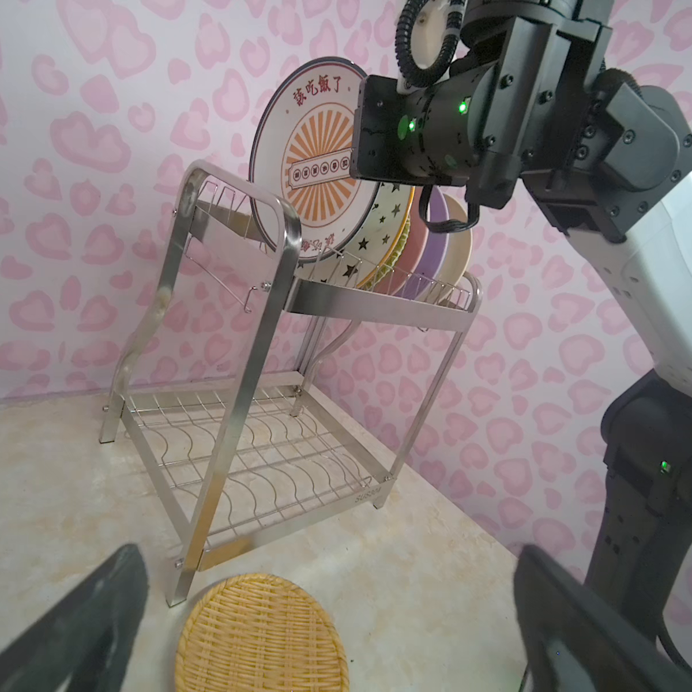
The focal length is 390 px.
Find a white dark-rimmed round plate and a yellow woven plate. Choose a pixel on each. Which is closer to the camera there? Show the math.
White dark-rimmed round plate: pixel (300, 162), depth ≈ 46.3 cm
Yellow woven plate: pixel (261, 640), depth ≈ 41.6 cm
Comparison: 41.6 < 46.3
Closer to the camera: yellow woven plate
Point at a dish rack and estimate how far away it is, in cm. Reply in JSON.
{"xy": [257, 465], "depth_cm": 66.5}
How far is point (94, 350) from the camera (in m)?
0.672
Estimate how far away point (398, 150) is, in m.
0.295
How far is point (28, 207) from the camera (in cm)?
52.3
